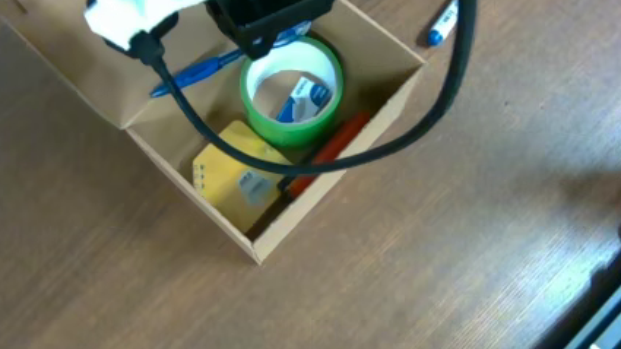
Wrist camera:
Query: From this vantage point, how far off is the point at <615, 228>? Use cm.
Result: 44.2 centimeters
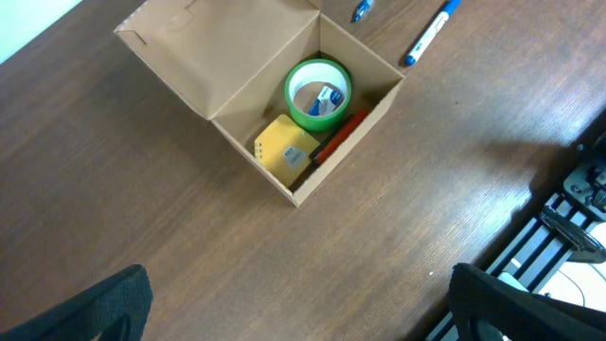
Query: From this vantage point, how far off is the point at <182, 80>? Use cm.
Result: 36.5 centimeters
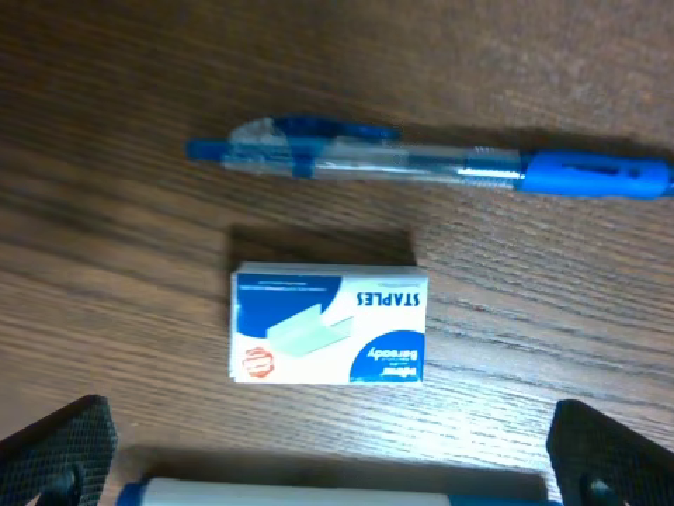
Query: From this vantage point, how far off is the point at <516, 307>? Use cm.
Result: 14.0 centimeters
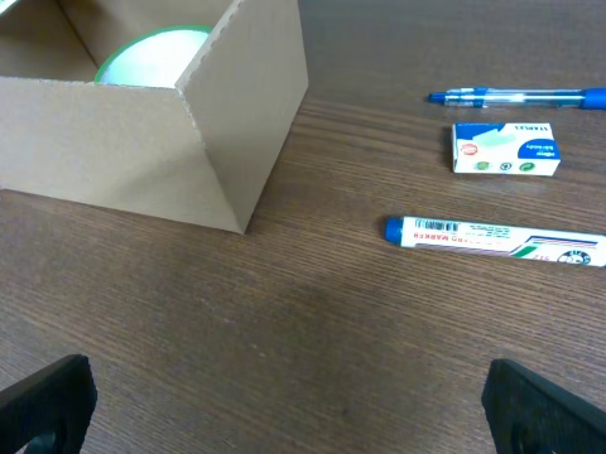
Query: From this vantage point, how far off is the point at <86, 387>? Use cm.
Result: 9.1 centimeters
